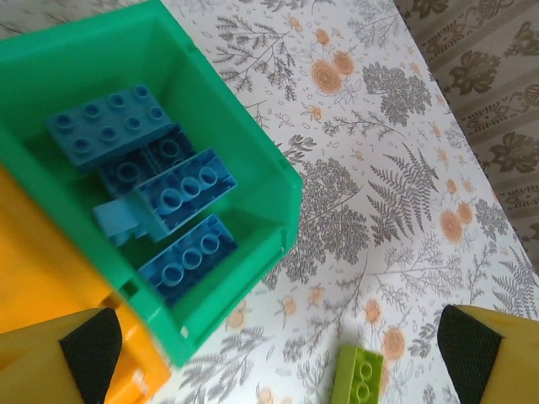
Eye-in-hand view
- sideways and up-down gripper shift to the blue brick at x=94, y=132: Left: 10 centimeters, then up: 3 centimeters.
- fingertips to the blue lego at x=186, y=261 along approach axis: 11 centimeters.
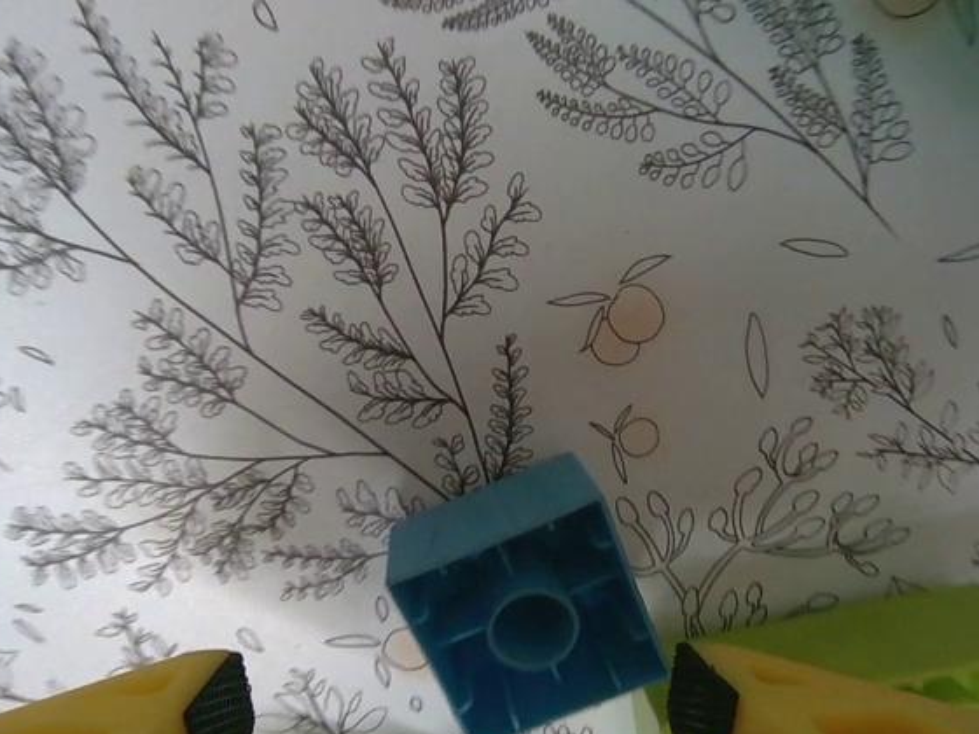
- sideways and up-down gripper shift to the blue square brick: Right: 1 centimeter, then up: 1 centimeter.
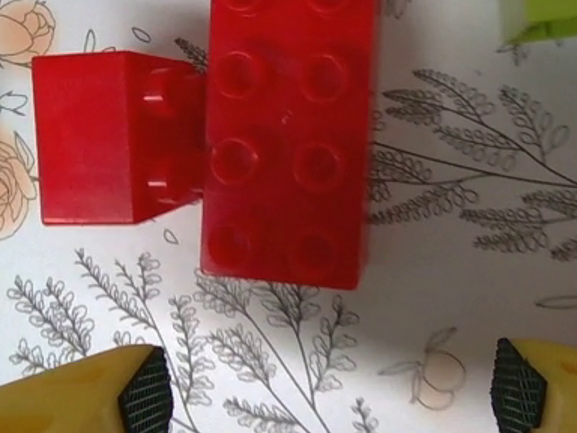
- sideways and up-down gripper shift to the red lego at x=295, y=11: Left: 1 centimeter, then up: 5 centimeters.
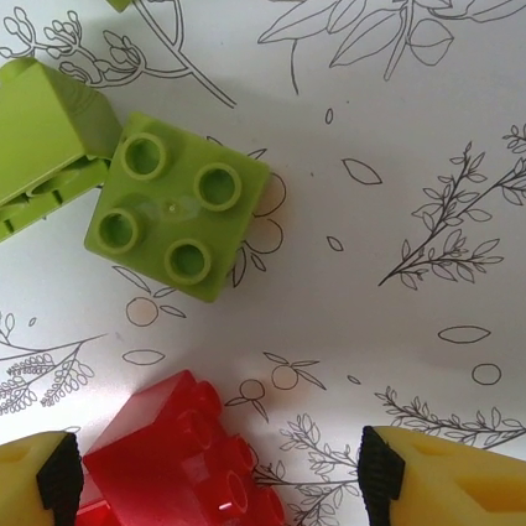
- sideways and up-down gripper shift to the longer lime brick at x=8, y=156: Left: 4 centimeters, then up: 5 centimeters.
